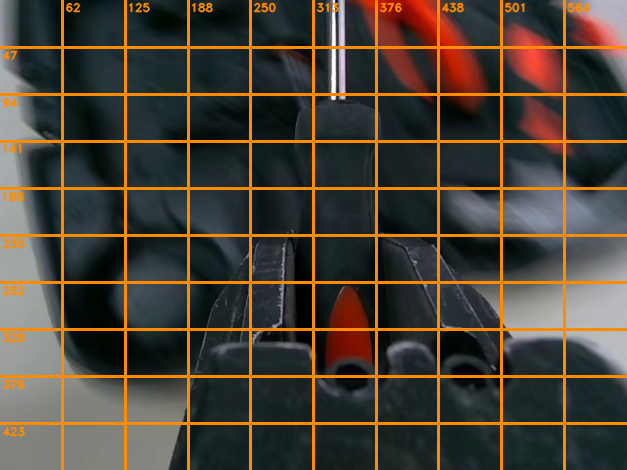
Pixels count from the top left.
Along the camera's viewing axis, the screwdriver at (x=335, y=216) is 96 mm out.
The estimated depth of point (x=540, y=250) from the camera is 174 mm.
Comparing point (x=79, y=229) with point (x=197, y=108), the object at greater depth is point (x=197, y=108).
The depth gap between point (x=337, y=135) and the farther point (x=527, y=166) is 92 mm.
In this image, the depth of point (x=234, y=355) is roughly 60 mm.
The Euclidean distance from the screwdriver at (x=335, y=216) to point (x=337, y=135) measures 23 mm.
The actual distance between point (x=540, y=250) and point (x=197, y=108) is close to 168 mm.
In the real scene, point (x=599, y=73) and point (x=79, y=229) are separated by 286 mm, point to point.
